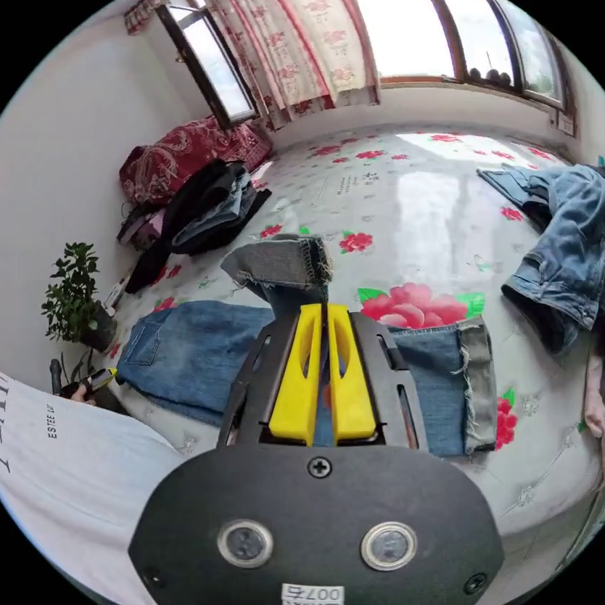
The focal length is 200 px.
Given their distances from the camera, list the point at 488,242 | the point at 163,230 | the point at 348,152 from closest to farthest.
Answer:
the point at 488,242
the point at 163,230
the point at 348,152

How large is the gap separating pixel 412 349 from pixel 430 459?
10.81 inches

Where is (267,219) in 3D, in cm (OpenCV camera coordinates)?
(-14.8, -34.4, 80.2)

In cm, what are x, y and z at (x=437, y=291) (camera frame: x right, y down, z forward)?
(26.6, -2.3, 35.0)

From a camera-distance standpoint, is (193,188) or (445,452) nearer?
(445,452)

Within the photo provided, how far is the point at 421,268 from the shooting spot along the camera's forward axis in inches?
15.58

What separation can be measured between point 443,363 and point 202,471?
1.052 feet

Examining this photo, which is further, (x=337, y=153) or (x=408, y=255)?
(x=337, y=153)

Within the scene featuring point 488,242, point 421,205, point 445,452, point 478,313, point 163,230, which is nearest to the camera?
point 445,452

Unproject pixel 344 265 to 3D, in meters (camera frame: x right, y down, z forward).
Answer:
(0.101, -0.090, 0.485)

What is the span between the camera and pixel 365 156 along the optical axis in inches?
36.49

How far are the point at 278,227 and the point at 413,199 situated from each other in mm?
478

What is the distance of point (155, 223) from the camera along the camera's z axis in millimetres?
983

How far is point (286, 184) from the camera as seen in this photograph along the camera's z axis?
994 mm

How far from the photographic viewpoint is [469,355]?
0.773 ft

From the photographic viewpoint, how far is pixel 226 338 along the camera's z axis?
44.9cm

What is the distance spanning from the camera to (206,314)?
503 mm

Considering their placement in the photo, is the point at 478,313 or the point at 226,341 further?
the point at 226,341

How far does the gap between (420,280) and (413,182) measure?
50.5 centimetres

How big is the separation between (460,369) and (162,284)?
1.097 metres

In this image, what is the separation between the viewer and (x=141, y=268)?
0.917 m

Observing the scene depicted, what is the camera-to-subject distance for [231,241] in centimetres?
79.5

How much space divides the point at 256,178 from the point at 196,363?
1337 millimetres
